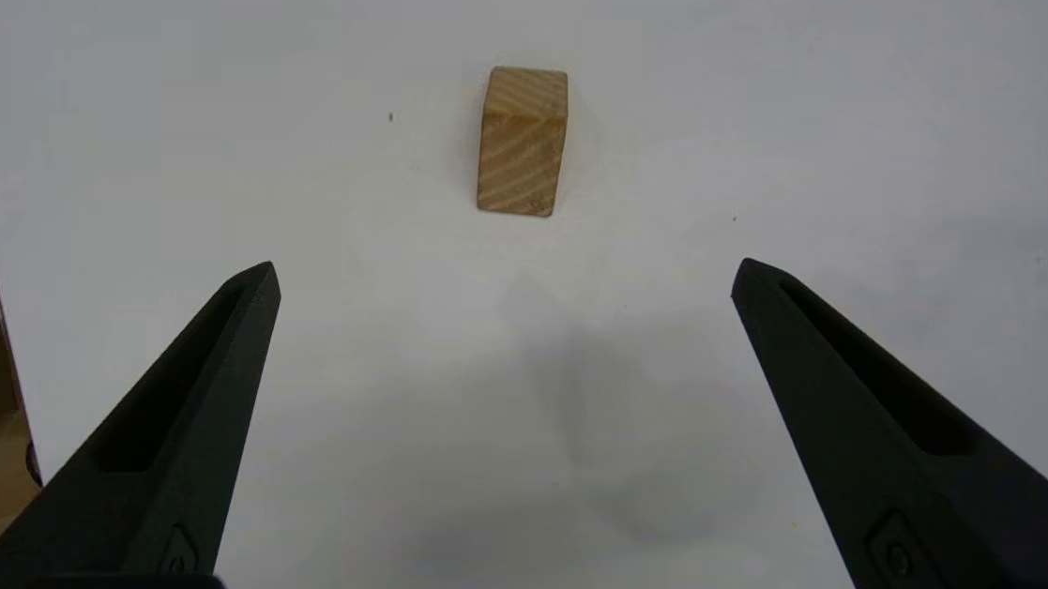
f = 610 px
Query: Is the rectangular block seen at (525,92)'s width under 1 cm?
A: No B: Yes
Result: A
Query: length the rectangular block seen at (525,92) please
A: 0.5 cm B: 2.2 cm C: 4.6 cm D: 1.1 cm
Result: C
